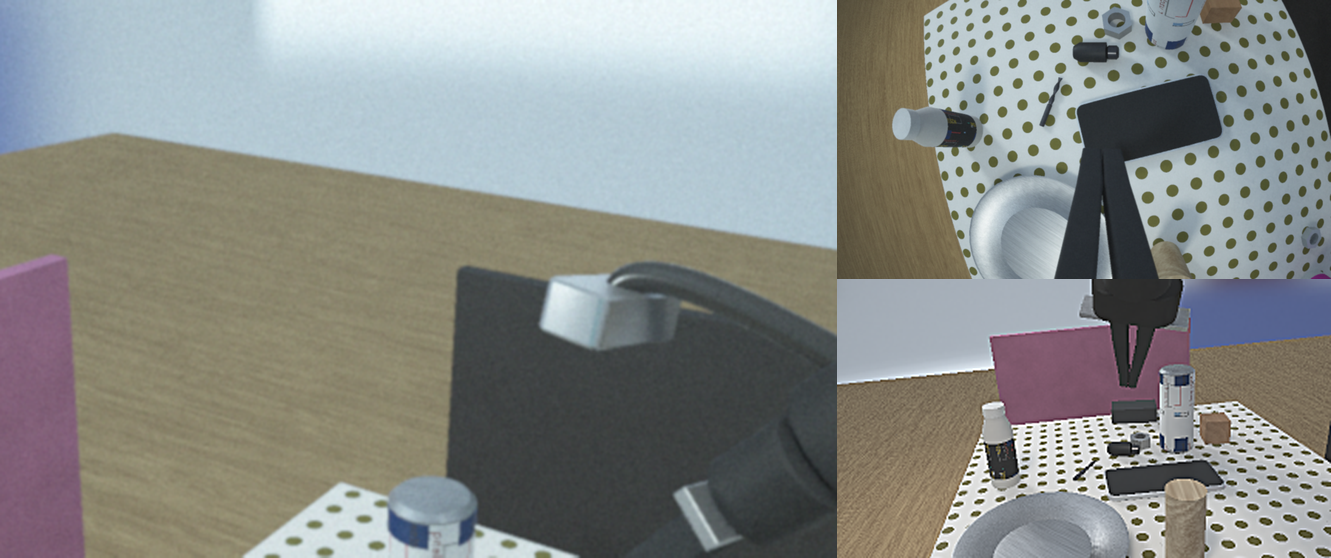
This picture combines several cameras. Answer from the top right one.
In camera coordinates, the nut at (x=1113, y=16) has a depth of 11 inches.
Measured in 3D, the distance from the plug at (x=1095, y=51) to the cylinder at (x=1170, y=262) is 9 inches.
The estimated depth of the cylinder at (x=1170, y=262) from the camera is 8 inches.
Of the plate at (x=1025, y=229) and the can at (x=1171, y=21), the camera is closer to the can.
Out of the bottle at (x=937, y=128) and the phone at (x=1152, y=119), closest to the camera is the bottle.
